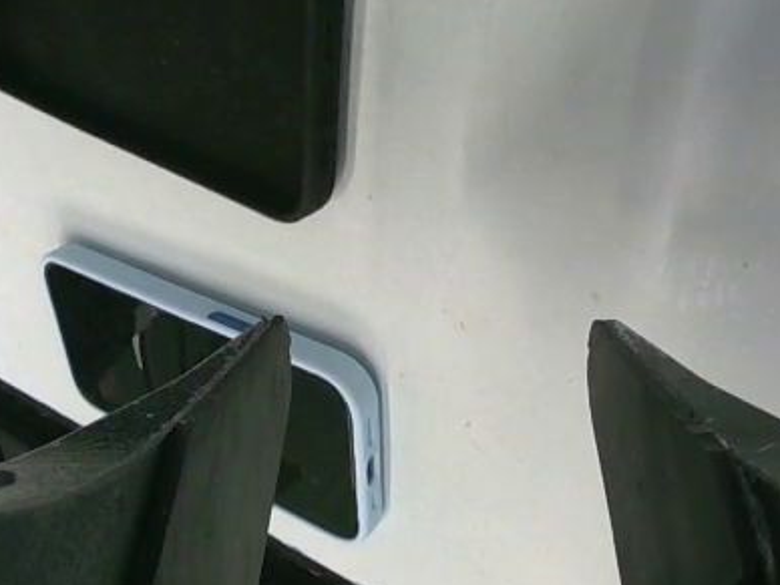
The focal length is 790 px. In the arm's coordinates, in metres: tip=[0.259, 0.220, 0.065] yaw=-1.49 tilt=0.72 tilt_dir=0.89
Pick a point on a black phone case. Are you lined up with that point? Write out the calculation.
Black phone case: pixel (169, 25)
Going straight down, the gripper lands at: (553, 244)
Gap right in the image ~ -0.114 m
Gap up in the image ~ 0.045 m
Image right, in the arm's axes = (cos(yaw), sin(yaw)) = (cos(-1.49), sin(-1.49)) = (0.081, -0.997)
Image up, in the arm's axes = (-sin(yaw), cos(yaw)) = (0.997, 0.081)
Move = gap right * image right + gap up * image up = -0.114 * (0.081, -0.997) + 0.045 * (0.997, 0.081) = (0.036, 0.117) m
New position = tip + move = (0.259, 0.220) + (0.036, 0.117) = (0.295, 0.337) m
Length of the move = sqrt(0.036**2 + 0.117**2) = 0.122 m
Lined up (within 0.02 m)? 0.122 >= 0.02, so no
